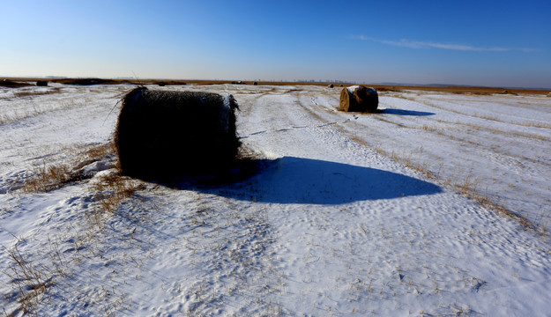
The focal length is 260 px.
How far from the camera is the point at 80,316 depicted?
3.41 meters

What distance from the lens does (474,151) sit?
1160cm

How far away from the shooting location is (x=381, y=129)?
1644cm

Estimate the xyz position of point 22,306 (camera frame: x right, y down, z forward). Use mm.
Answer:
(-3339, 1960, 3467)

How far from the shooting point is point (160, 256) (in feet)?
15.3

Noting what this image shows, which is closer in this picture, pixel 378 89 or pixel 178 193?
pixel 178 193

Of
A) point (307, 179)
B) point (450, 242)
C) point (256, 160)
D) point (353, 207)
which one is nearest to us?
point (450, 242)

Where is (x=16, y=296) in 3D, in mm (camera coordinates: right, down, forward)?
(-3588, 1910, 3637)

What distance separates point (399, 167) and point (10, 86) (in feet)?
195

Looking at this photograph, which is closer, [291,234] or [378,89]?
[291,234]

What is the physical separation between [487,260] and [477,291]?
1.03m

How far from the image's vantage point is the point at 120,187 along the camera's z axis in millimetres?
6957

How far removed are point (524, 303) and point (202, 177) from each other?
760 cm

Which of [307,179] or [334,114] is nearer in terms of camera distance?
[307,179]

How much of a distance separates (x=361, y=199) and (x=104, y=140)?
39.9ft

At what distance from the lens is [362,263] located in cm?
467

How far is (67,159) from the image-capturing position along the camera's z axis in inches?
375

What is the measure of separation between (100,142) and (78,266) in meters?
9.88

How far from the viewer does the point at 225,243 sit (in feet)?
16.8

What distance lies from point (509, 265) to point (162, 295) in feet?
19.2

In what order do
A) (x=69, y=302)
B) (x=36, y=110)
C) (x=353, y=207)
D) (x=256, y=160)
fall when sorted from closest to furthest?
(x=69, y=302) → (x=353, y=207) → (x=256, y=160) → (x=36, y=110)

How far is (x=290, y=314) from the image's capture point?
361 centimetres

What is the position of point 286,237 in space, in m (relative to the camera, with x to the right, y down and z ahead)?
(0.22, 1.64, 5.45)
